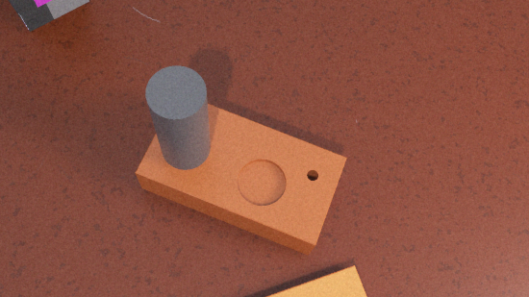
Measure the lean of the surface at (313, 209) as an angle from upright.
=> Roughly 90°.
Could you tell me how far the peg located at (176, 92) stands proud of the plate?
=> Roughly 6.4 centimetres.
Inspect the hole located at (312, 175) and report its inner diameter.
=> Roughly 0.6 centimetres.
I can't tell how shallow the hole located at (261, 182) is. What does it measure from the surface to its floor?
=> Roughly 0.3 centimetres.
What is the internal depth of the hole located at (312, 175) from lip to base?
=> Roughly 1.1 centimetres.
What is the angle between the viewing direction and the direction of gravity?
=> Roughly 22°.
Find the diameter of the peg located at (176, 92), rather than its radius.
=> Roughly 2.6 centimetres.
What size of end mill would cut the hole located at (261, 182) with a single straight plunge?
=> Roughly 2.6 centimetres.
